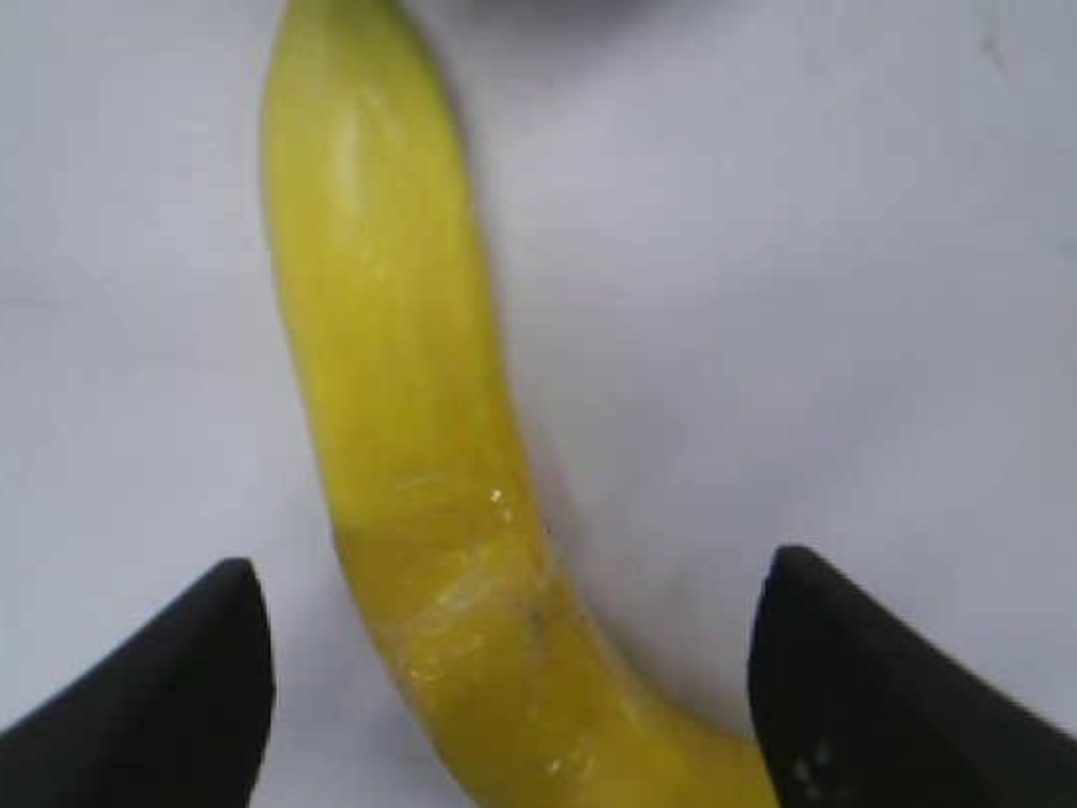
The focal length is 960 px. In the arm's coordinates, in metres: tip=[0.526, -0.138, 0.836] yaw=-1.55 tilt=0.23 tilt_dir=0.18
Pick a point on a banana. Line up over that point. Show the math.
Banana: pixel (446, 532)
Going straight down, the gripper lands at: (518, 595)
Error right in the picture ≈ -0.010 m
Error up in the picture ≈ 0.009 m
Picture right, in the arm's axes = (cos(yaw), sin(yaw)) = (cos(-1.55), sin(-1.55)) = (0.021, -1.000)
Picture up, in the arm's axes = (-sin(yaw), cos(yaw)) = (1.000, 0.021)
Move = error right × picture right + error up × picture up = -0.010 × (0.021, -1.000) + 0.009 × (1.000, 0.021) = (0.009, 0.010) m
Goal = tip + move = (0.526, -0.138) + (0.009, 0.010) = (0.535, -0.128) m
Distance to move = √(0.009² + 0.010²) = 0.013 m
Already lined up (within 0.02 m)? 0.013 < 0.02, so yes
